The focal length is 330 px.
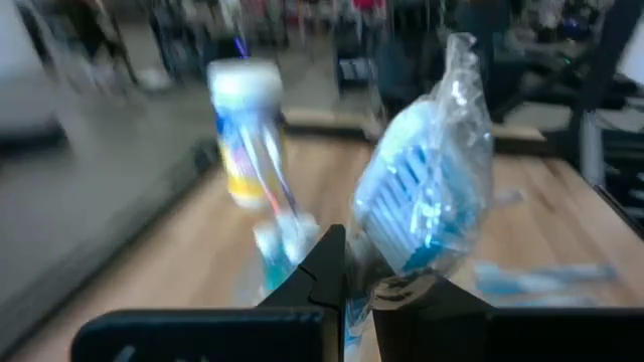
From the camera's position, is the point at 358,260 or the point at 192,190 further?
the point at 192,190

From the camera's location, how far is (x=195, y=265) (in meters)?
0.441

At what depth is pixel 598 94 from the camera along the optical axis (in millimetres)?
629

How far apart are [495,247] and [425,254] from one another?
1.500ft

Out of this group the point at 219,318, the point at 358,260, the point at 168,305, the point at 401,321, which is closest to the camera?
the point at 219,318

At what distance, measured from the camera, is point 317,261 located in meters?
0.078

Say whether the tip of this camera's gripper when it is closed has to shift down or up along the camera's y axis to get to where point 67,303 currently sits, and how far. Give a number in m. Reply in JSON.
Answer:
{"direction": "down", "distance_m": 0.120}

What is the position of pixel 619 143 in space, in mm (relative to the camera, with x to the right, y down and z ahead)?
(652, -92, 714)

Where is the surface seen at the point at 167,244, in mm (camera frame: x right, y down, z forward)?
(-230, 88, 474)

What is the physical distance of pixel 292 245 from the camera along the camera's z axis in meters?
0.346

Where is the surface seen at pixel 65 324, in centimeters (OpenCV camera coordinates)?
(-29.0, 15.7, 36.1)

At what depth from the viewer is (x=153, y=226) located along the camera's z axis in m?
0.507

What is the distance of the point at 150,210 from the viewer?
0.519m

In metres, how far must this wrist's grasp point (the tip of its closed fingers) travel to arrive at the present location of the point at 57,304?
0.426

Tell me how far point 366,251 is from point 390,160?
0.083 ft

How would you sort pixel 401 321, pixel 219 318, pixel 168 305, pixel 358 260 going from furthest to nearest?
1. pixel 168 305
2. pixel 358 260
3. pixel 401 321
4. pixel 219 318

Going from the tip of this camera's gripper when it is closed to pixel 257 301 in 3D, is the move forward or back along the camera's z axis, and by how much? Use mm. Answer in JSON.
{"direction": "forward", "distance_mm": 284}

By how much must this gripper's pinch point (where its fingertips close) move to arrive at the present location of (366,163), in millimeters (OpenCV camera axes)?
(79, -64, 586)

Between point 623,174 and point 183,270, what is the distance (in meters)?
0.884

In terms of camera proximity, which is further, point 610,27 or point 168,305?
point 610,27

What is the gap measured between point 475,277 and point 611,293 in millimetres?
163

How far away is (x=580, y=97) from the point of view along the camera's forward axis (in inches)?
25.51

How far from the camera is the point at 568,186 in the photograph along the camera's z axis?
0.619 meters

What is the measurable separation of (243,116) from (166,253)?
0.226 meters

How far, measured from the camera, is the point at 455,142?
0.080m

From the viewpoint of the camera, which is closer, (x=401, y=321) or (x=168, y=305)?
(x=401, y=321)
